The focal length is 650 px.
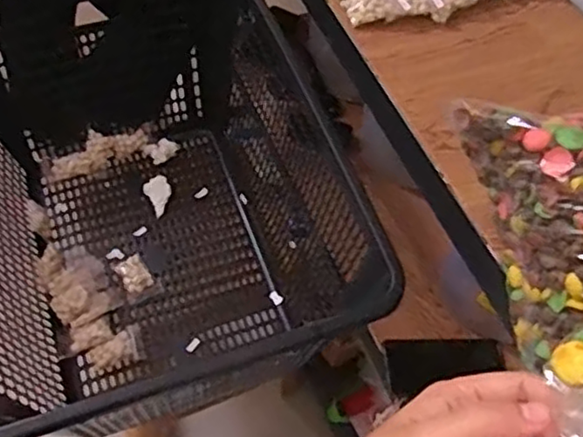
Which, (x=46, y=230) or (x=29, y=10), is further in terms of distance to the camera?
(x=46, y=230)

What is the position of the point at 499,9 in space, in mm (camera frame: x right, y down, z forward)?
(253, -256, 784)

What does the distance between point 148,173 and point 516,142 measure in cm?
68.5

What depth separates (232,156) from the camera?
1.064 meters

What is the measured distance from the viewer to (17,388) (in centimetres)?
68.9

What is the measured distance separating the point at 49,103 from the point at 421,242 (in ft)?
2.047

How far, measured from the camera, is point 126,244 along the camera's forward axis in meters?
0.976

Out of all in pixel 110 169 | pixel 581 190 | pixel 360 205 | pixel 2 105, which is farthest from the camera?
pixel 110 169

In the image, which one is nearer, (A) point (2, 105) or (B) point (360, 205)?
(B) point (360, 205)

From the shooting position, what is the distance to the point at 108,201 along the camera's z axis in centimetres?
102.3

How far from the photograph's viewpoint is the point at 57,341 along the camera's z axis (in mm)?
887

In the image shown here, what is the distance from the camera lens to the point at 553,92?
2.404 feet

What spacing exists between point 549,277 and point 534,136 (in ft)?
0.339

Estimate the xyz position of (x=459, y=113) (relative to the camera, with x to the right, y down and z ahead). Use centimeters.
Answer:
(13.1, -8.3, 51.1)

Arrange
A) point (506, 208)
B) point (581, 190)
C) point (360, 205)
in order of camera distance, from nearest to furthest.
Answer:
point (581, 190), point (506, 208), point (360, 205)

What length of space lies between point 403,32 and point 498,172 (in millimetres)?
300

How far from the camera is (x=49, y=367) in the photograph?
84.2cm

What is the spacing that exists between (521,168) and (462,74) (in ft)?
0.909

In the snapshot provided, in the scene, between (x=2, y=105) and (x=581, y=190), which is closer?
(x=581, y=190)

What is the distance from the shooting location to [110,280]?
36.62 inches

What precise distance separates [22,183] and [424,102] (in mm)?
618

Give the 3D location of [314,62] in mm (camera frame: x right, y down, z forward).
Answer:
(41, -291, 1186)

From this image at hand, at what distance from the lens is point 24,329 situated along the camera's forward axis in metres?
0.808
